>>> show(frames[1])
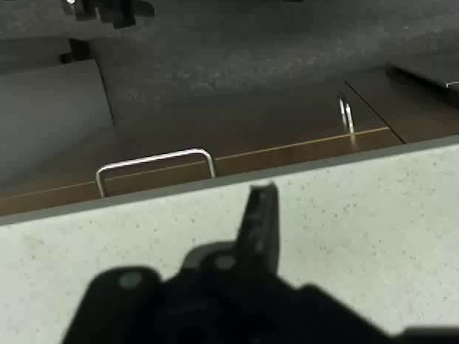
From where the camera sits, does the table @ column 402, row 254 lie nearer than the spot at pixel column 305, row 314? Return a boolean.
false

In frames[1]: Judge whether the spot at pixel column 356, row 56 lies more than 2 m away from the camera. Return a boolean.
false

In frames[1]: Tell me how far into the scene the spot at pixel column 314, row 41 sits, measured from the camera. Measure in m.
approx. 1.103 m

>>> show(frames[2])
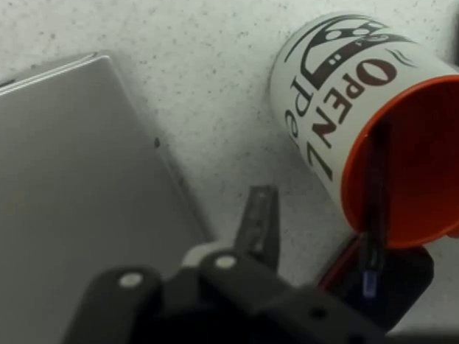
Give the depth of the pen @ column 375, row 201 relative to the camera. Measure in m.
approx. 0.222 m

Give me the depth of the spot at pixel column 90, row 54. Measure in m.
approx. 0.256 m

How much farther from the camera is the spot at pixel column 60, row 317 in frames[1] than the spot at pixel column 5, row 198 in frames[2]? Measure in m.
0.156 m

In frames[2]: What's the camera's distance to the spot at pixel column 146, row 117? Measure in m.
approx. 0.279 m

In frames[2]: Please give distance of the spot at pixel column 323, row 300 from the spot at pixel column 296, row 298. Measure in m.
approx. 0.005 m

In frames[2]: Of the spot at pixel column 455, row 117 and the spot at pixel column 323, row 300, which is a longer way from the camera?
the spot at pixel column 455, row 117

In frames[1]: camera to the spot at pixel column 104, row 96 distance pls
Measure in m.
approx. 1.171 m

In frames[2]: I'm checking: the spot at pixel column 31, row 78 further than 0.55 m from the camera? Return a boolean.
false

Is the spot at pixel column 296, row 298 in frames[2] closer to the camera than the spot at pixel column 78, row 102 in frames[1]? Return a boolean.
true

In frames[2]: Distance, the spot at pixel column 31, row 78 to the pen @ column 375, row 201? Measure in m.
approx. 0.155 m

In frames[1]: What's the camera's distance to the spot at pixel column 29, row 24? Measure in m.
approx. 1.173 m

